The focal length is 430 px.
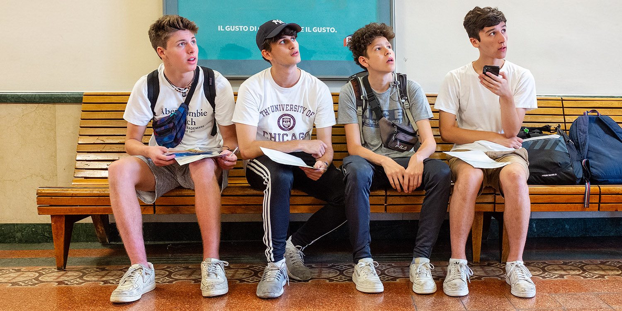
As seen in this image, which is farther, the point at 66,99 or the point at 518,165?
the point at 66,99

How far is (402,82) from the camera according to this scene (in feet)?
8.57

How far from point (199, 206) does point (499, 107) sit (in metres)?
1.85

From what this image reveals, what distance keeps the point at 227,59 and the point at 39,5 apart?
4.80 ft

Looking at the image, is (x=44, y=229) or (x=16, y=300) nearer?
(x=16, y=300)

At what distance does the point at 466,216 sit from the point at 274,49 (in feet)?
4.57

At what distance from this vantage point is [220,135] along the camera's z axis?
2.65m

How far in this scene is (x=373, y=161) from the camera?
2408 millimetres

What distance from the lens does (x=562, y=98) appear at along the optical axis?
3.27 meters

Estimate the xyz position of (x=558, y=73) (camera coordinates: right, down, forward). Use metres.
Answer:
(1.96, -0.65, 3.39)

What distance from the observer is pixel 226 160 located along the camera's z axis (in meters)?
2.39

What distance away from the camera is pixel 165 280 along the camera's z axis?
239 centimetres

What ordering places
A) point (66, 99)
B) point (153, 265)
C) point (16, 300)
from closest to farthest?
1. point (16, 300)
2. point (153, 265)
3. point (66, 99)

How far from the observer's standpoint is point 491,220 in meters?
3.29

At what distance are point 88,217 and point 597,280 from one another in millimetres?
3423

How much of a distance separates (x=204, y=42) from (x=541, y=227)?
2970mm

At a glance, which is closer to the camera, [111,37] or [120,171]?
[120,171]

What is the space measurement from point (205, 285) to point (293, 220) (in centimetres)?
119

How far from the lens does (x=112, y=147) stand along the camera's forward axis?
3125 millimetres

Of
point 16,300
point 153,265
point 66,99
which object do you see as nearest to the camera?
point 16,300

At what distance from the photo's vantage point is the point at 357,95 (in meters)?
2.60

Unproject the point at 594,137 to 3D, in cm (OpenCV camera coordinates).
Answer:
(183, -12, 277)

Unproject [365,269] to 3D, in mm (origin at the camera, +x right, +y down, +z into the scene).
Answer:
(277, 574, 2156)
